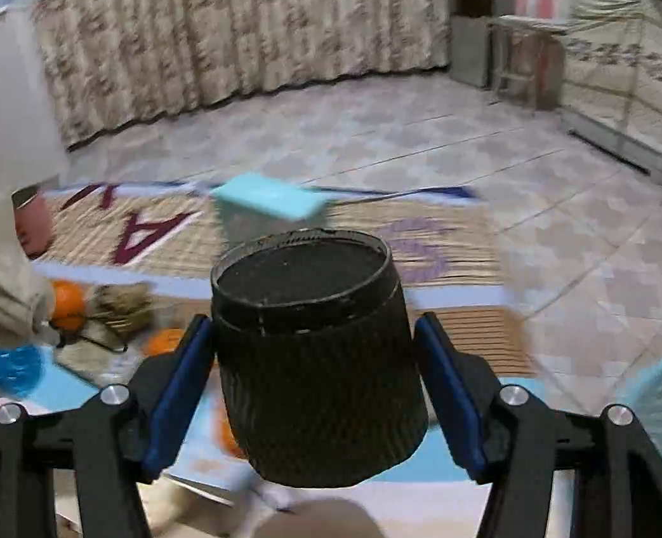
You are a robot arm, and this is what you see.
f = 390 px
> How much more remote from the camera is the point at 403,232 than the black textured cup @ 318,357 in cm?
Approx. 31 centimetres
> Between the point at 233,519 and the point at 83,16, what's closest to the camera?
The point at 233,519
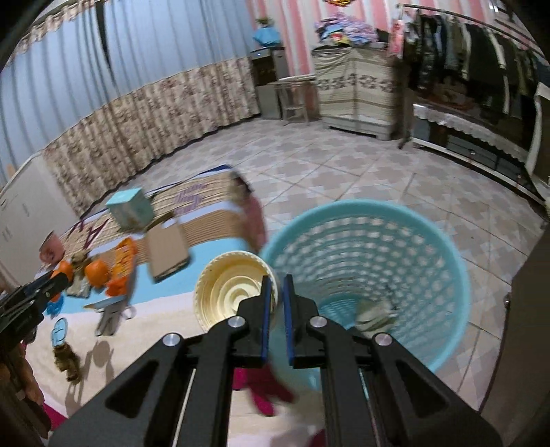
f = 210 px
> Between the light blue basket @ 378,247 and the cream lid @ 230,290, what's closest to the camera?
The cream lid
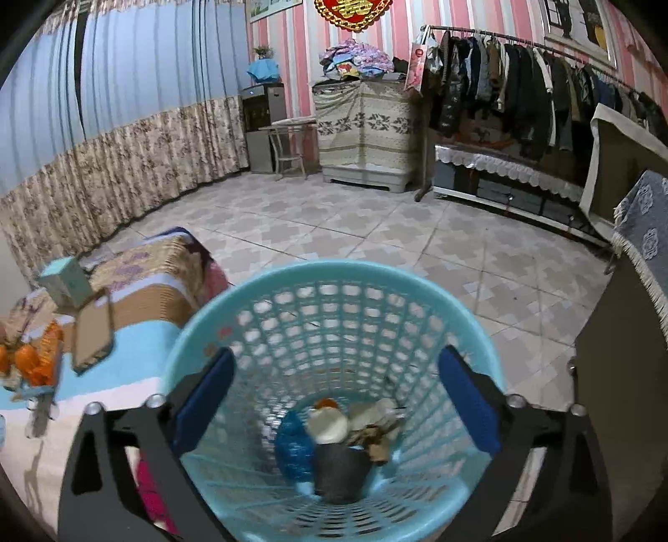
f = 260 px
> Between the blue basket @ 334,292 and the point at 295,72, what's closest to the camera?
The blue basket @ 334,292
